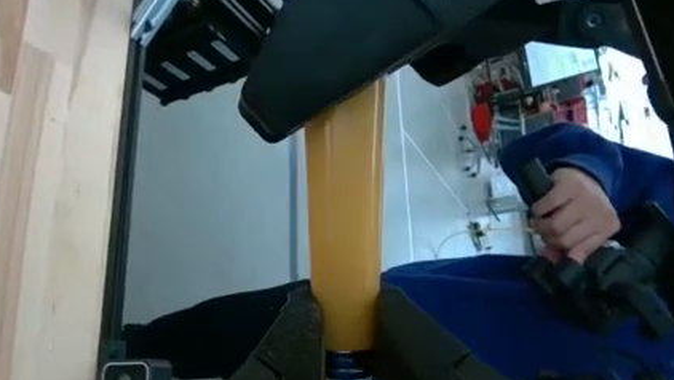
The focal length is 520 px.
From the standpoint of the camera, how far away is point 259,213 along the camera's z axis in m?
2.194

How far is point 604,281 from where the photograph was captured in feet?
1.456

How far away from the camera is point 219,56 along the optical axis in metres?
0.669

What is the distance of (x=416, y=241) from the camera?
11.189 feet

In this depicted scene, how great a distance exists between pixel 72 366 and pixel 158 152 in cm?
143.9

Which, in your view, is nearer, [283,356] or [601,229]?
[283,356]

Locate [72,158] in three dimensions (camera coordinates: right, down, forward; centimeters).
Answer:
(-20.5, -2.4, 38.4)

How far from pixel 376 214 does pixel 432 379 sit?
0.042m

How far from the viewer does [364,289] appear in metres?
0.102

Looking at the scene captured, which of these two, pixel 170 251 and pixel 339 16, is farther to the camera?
pixel 170 251

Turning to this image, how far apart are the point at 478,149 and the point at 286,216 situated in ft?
9.718

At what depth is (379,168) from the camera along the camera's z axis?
0.103 m

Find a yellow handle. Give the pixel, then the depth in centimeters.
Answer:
(344, 201), 10.1 centimeters

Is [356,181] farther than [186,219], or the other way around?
[186,219]

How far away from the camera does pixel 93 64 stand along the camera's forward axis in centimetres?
42.4

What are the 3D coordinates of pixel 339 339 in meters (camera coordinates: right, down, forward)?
(0.000, 0.028, 0.095)

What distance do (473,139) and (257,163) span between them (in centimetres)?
320.9

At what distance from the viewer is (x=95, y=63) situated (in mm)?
426
